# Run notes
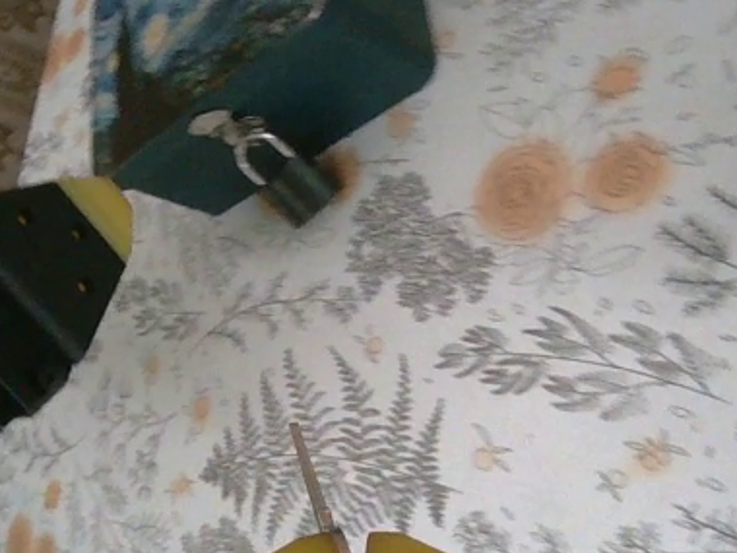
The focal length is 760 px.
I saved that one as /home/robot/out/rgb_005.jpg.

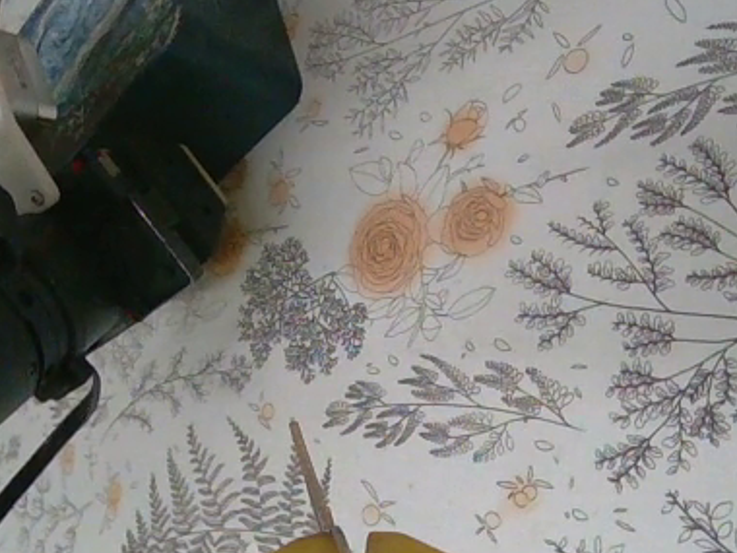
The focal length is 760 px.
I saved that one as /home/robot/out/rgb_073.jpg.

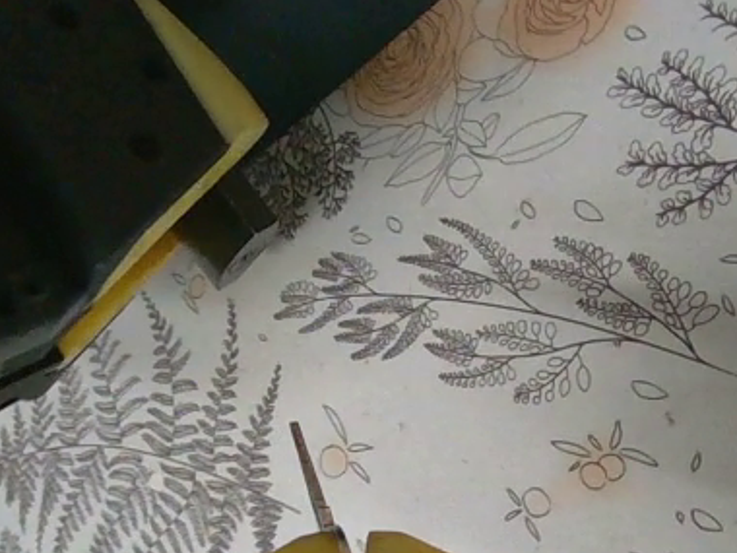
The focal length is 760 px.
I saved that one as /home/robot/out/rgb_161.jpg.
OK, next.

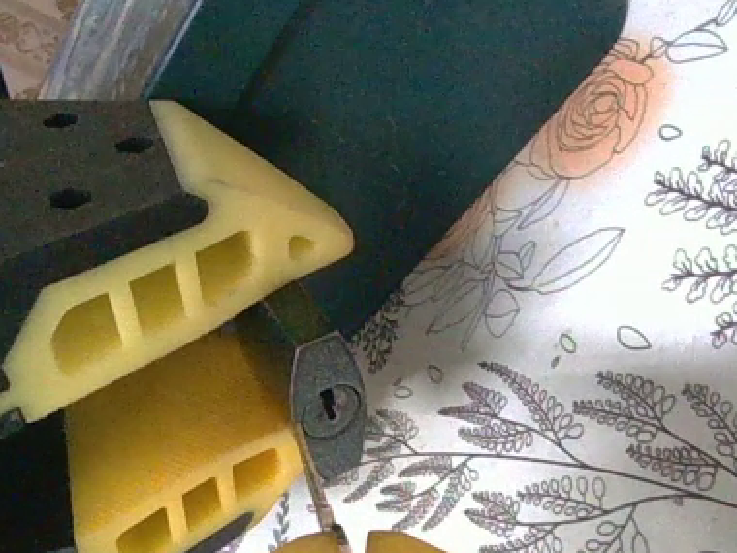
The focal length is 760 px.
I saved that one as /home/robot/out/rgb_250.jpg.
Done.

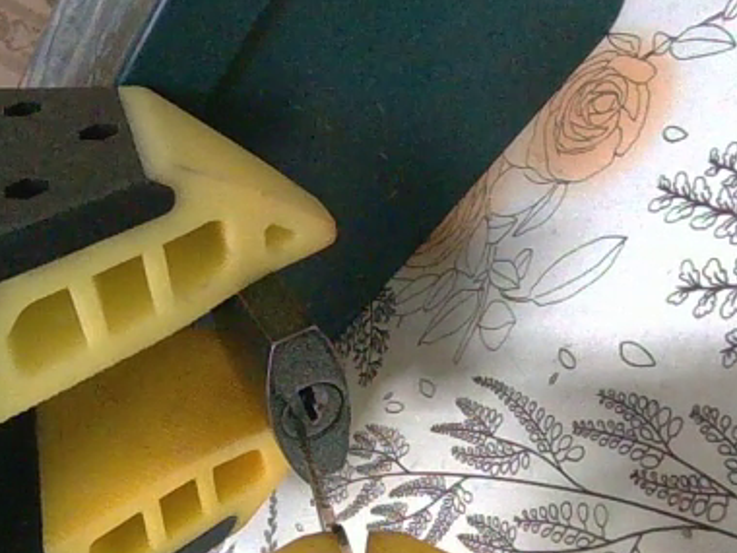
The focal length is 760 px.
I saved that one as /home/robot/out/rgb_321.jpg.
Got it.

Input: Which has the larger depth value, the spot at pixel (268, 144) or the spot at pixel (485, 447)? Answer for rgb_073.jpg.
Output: The spot at pixel (268, 144) is further.
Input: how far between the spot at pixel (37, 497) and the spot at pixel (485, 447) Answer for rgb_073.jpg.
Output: That's roughly 12.6 inches.
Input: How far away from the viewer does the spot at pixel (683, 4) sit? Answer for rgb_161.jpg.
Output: 5.9 inches, roughly.
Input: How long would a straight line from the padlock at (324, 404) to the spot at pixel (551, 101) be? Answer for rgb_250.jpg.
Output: approx 3.1 inches
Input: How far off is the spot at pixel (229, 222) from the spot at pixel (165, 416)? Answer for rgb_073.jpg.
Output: Looks like 4.1 inches.
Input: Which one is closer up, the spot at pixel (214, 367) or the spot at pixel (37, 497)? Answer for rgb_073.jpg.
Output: The spot at pixel (214, 367), it seems.
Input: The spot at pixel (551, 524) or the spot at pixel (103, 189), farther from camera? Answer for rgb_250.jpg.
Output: Probably the spot at pixel (551, 524).
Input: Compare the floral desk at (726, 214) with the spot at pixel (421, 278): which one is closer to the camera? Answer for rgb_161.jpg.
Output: That would be the floral desk at (726, 214).
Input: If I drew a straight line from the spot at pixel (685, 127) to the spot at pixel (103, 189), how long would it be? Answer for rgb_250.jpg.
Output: Somewhere around 3.8 inches.
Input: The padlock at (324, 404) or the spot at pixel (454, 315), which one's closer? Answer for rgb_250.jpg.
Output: The padlock at (324, 404) is in front.
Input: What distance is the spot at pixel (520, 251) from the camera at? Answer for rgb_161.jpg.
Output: Its depth is about 6.3 inches.
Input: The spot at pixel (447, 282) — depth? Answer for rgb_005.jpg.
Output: 12.5 inches from the camera.
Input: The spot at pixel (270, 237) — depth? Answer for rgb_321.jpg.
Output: About 4.7 inches from the camera.
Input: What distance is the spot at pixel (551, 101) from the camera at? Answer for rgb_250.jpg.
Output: Looks like 6.2 inches.
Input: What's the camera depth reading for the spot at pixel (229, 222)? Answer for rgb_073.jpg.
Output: Roughly 15.0 inches.
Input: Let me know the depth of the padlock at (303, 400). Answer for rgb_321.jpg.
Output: I'd estimate 4.5 inches.
